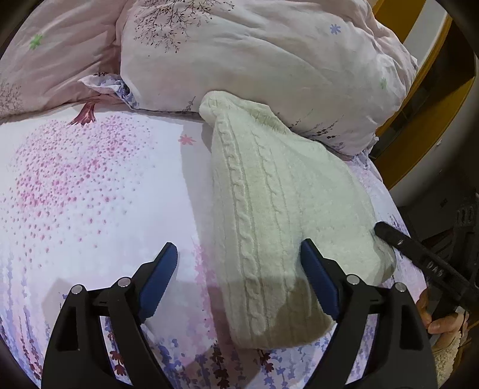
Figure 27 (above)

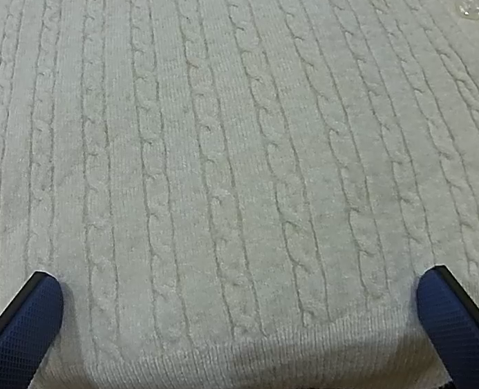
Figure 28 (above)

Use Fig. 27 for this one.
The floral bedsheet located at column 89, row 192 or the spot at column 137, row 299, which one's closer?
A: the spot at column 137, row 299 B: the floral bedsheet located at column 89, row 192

A

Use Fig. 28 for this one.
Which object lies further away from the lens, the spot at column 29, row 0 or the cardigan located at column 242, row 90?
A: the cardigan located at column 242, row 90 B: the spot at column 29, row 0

B

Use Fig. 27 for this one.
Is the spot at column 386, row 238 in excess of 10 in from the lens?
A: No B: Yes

A

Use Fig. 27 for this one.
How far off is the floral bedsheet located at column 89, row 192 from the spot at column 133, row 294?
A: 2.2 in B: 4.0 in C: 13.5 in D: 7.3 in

B

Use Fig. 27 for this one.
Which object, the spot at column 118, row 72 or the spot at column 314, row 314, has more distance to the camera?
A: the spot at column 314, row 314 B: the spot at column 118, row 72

B

